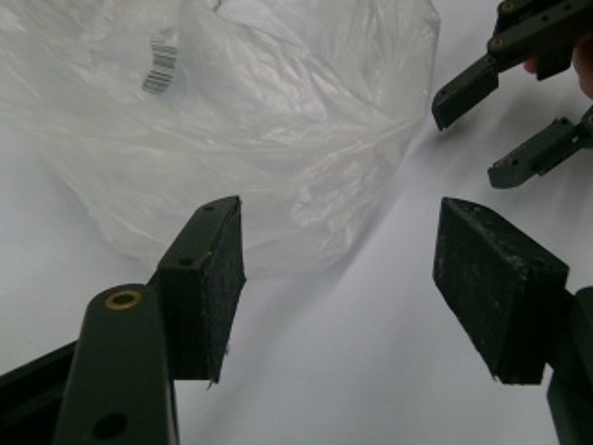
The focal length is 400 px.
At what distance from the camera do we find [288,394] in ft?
0.517

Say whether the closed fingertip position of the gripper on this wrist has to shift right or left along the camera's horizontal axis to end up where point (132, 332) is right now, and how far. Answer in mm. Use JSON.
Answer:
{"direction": "left", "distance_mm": 36}

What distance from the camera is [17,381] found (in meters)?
0.062

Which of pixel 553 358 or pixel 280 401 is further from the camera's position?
pixel 280 401

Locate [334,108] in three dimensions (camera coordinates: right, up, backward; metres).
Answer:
(0.015, 0.044, -0.155)

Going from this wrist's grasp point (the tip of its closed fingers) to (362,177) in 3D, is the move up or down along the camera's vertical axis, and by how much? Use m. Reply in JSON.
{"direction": "up", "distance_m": 0.024}

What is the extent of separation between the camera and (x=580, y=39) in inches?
8.71

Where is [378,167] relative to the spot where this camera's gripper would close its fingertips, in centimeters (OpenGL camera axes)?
(2.1, 2.8, -4.0)

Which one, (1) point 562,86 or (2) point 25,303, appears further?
(1) point 562,86

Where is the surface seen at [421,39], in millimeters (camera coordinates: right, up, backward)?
(58, 85, -185)

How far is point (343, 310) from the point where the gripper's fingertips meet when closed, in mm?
73

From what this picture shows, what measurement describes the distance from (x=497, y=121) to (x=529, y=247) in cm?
22.0

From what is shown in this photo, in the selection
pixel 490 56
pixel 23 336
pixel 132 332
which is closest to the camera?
pixel 132 332

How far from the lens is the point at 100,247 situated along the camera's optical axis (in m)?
0.165

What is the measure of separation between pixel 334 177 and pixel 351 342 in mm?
73

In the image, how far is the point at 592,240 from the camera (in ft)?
0.767

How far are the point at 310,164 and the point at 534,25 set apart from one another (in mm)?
151

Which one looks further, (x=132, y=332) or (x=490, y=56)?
(x=490, y=56)

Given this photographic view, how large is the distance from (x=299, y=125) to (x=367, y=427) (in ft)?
0.398

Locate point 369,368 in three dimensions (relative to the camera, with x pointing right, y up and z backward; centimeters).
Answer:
(3.1, -6.2, -17.0)

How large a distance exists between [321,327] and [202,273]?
0.111 meters

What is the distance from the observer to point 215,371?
78mm

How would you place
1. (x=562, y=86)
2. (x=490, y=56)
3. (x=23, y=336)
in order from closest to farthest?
(x=23, y=336), (x=490, y=56), (x=562, y=86)

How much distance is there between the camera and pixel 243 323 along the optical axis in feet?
0.544

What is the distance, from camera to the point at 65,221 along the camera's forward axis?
16.6cm

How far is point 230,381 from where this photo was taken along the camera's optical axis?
0.155 m
